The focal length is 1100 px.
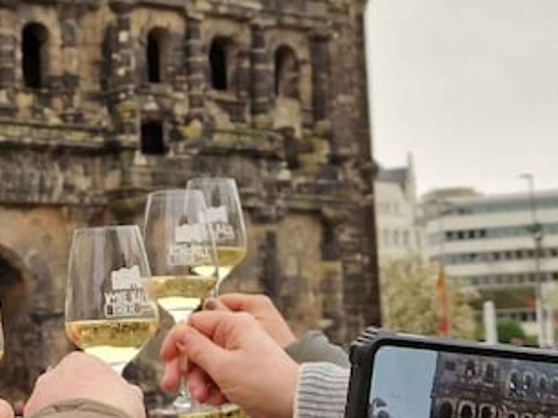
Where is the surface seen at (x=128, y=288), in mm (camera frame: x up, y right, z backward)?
(-195, -373, -2681)

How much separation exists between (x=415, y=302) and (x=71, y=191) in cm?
4338

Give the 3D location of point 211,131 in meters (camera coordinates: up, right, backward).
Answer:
(1.64, -1.46, -23.27)

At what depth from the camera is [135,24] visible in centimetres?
2243

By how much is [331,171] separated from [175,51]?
489 cm

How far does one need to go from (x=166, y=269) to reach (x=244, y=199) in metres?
20.1

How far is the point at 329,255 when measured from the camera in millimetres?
25272

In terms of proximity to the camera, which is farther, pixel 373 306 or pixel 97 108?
pixel 373 306

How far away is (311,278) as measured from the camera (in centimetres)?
2490

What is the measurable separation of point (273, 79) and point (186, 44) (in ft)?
8.51

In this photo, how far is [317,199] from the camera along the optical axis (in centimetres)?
2514

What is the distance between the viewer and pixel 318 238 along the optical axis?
25359mm

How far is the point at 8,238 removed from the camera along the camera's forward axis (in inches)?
802

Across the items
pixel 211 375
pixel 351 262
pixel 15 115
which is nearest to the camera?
pixel 211 375

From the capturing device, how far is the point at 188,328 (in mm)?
2562

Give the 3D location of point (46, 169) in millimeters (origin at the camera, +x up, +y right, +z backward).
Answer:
(756, -4498, -20820)

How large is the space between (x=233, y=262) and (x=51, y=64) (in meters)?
19.0

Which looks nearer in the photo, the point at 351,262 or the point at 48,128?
the point at 48,128

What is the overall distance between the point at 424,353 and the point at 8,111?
1969cm

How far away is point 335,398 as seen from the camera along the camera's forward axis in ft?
7.68

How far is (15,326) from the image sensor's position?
68.2ft

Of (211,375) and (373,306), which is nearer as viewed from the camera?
(211,375)

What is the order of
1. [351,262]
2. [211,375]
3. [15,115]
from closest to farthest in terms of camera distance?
1. [211,375]
2. [15,115]
3. [351,262]
